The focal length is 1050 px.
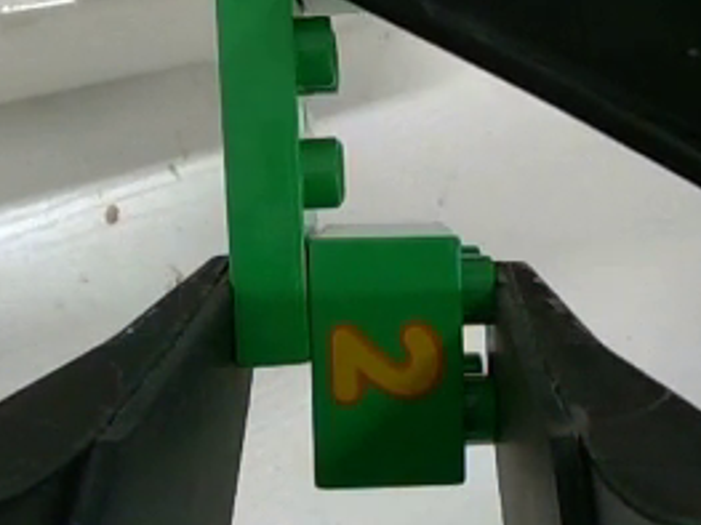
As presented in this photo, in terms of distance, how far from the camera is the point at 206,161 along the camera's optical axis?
0.318m

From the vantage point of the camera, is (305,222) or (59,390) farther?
(305,222)

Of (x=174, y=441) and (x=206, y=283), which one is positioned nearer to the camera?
(x=174, y=441)

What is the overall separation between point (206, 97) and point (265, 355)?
20.2 centimetres

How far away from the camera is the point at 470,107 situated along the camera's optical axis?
0.386 metres

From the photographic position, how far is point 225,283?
13.4 cm

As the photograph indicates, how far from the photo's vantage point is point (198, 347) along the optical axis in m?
0.113

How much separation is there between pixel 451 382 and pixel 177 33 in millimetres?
164

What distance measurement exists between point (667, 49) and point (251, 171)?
0.172 ft

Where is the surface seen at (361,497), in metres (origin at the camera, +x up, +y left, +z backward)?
(-0.070, -0.004, -0.324)

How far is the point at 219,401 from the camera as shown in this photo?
0.120 metres

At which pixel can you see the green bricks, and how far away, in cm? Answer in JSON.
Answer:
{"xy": [262, 102], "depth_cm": 12.9}

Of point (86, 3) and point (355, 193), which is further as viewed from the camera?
point (355, 193)

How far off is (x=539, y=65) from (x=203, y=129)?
0.212m

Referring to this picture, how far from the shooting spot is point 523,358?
0.108 metres

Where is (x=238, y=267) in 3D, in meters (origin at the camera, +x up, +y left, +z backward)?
(0.000, 0.014, -0.132)

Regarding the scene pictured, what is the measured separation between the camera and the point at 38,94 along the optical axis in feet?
0.934

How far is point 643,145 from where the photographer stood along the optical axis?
0.395 ft
